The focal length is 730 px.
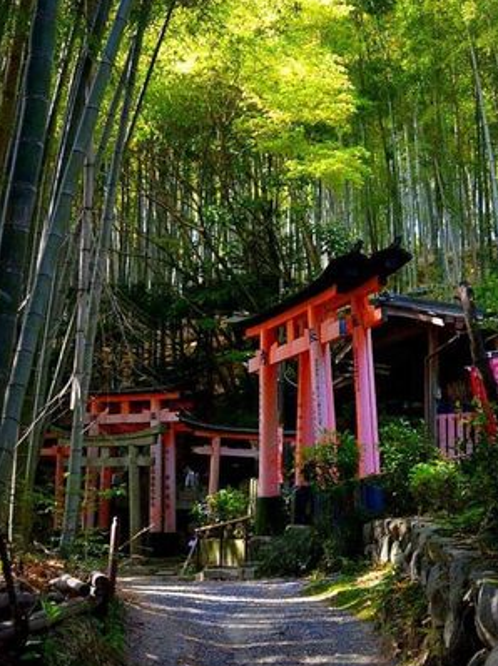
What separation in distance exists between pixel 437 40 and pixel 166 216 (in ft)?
21.5

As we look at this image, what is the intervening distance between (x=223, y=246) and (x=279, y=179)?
224cm

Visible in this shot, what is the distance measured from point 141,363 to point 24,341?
401 inches

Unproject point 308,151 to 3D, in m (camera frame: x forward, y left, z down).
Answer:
(11.10, -0.92, -2.83)

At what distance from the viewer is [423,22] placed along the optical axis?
425 inches

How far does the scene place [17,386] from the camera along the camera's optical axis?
2.89 meters

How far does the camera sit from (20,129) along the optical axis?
2.51 metres

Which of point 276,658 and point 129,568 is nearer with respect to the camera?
point 276,658

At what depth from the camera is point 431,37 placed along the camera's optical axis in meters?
10.9

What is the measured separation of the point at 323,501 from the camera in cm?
757

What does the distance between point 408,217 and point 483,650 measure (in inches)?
476

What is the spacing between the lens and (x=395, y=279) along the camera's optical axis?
51.3 ft

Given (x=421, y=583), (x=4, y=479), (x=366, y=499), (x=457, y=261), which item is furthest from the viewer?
(x=457, y=261)

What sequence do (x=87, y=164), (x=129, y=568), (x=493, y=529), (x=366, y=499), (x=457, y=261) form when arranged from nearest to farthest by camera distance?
(x=493, y=529)
(x=87, y=164)
(x=366, y=499)
(x=129, y=568)
(x=457, y=261)

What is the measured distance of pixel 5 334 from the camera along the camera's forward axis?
244cm

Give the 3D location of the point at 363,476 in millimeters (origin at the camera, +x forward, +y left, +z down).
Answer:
(7561, -1183, 1471)

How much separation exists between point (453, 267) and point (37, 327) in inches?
467

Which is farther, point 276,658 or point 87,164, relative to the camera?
point 87,164

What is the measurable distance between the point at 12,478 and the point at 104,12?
92.8 inches

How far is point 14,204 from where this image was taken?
2.49 m

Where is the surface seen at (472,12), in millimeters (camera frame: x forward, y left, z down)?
(8671, -2771, -3986)

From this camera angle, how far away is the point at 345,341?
40.5ft

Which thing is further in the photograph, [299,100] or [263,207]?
[263,207]
